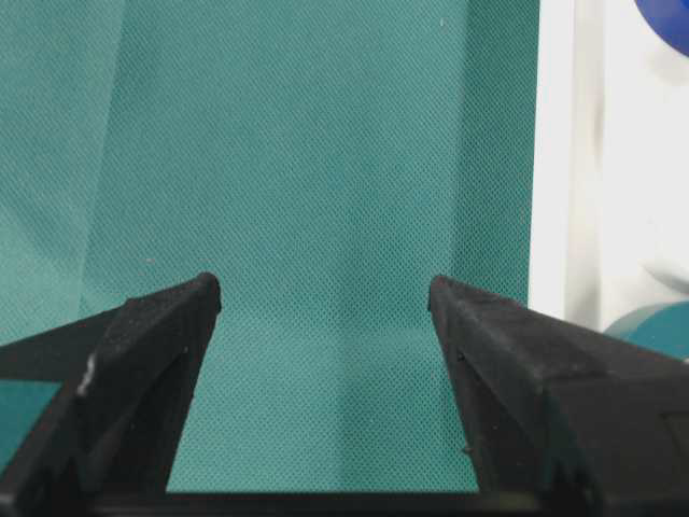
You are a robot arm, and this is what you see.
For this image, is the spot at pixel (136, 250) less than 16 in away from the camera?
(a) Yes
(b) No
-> a
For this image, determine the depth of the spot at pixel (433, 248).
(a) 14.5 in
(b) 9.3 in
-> b
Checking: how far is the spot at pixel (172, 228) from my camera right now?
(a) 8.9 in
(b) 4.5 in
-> a
